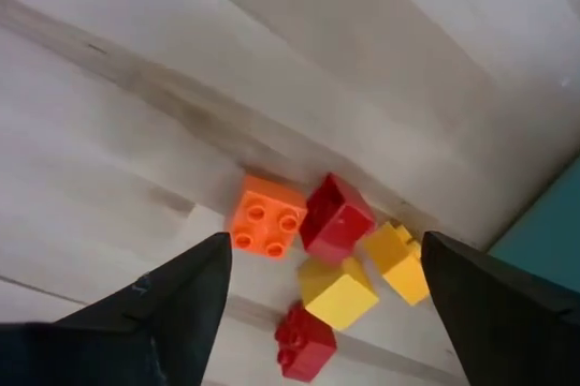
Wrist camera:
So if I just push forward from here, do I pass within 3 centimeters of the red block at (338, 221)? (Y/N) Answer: Y
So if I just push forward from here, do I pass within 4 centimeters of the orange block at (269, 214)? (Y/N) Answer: Y
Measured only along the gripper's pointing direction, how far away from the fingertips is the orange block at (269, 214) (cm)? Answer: About 5.3 centimeters.
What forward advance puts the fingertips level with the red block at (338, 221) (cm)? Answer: Roughly 4.8 centimeters.
